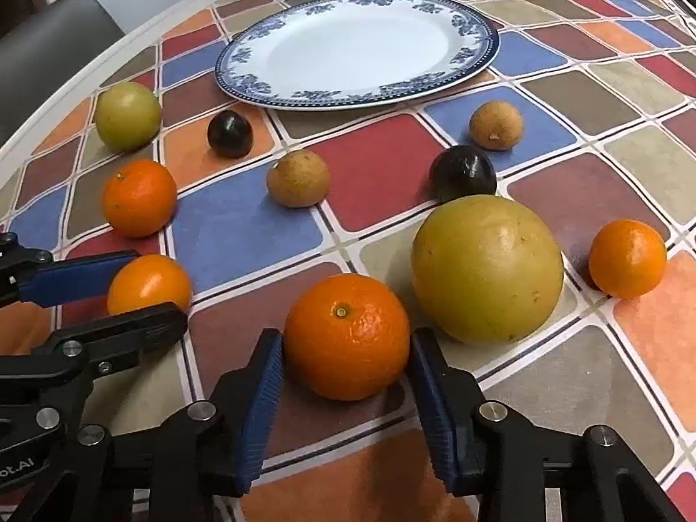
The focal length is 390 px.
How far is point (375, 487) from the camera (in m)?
0.10
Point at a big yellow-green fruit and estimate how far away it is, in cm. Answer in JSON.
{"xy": [487, 267], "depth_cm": 10.0}
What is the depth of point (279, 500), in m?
0.10
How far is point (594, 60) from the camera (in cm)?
24.2
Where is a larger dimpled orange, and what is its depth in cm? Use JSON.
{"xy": [346, 336], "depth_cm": 10.2}
